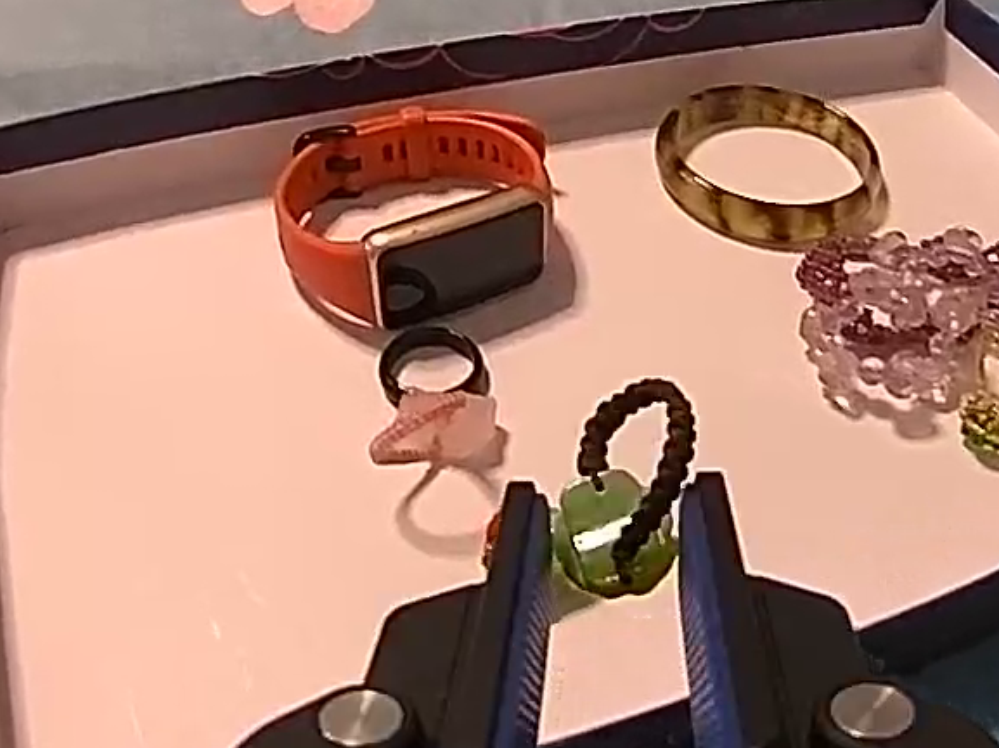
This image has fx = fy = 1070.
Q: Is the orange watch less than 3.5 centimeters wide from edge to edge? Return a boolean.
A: False
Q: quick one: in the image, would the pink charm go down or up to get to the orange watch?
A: Up.
